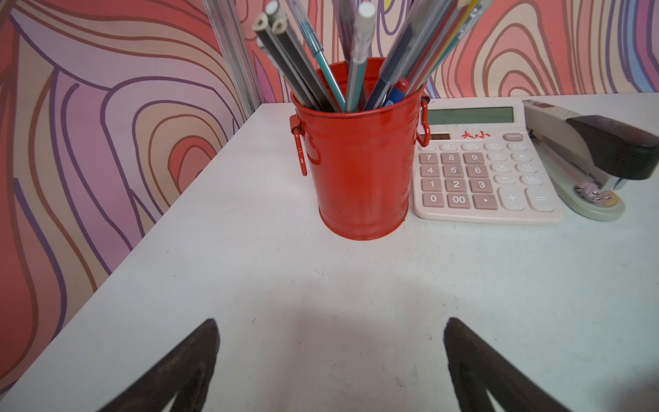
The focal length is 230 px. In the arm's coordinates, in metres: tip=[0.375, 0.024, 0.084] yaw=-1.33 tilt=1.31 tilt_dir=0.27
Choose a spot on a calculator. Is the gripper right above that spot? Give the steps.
Calculator: at (481, 167)
Going straight down, the gripper lands at: (341, 382)
Error right in the picture ≈ 0.142 m
Error up in the picture ≈ 0.150 m
Picture right, in the arm's axes = (cos(yaw), sin(yaw)) = (cos(-1.33), sin(-1.33)) = (0.238, -0.971)
Picture up, in the arm's axes = (-sin(yaw), cos(yaw)) = (0.971, 0.238)
Move = error right · picture right + error up · picture up = 0.142 · (0.238, -0.971) + 0.150 · (0.971, 0.238) = (0.179, -0.102) m
Target = tip + move = (0.375, 0.024) + (0.179, -0.102) = (0.554, -0.078) m
Distance to move = √(0.179² + (-0.102)²) = 0.206 m
Lined up (within 0.02 m)? 0.206 ≥ 0.02, so no
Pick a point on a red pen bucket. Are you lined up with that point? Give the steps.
Red pen bucket: at (359, 160)
Going straight down, the gripper lands at: (341, 382)
Error right in the picture ≈ 0.020 m
Error up in the picture ≈ 0.096 m
Picture right, in the arm's axes = (cos(yaw), sin(yaw)) = (cos(-1.33), sin(-1.33)) = (0.238, -0.971)
Picture up, in the arm's axes = (-sin(yaw), cos(yaw)) = (0.971, 0.238)
Move = error right · picture right + error up · picture up = 0.020 · (0.238, -0.971) + 0.096 · (0.971, 0.238) = (0.098, 0.003) m
Target = tip + move = (0.375, 0.024) + (0.098, 0.003) = (0.473, 0.027) m
Distance to move = √(0.098² + 0.003²) = 0.098 m
Lined up (within 0.02 m)? 0.098 ≥ 0.02, so no
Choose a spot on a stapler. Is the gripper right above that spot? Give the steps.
Stapler: at (587, 160)
Going straight down, the gripper lands at: (341, 382)
Error right in the picture ≈ 0.215 m
Error up in the picture ≈ 0.130 m
Picture right, in the arm's axes = (cos(yaw), sin(yaw)) = (cos(-1.33), sin(-1.33)) = (0.238, -0.971)
Picture up, in the arm's axes = (-sin(yaw), cos(yaw)) = (0.971, 0.238)
Move = error right · picture right + error up · picture up = 0.215 · (0.238, -0.971) + 0.130 · (0.971, 0.238) = (0.177, -0.178) m
Target = tip + move = (0.375, 0.024) + (0.177, -0.178) = (0.552, -0.154) m
Distance to move = √(0.177² + (-0.178)²) = 0.251 m
Lined up (within 0.02 m)? 0.251 ≥ 0.02, so no
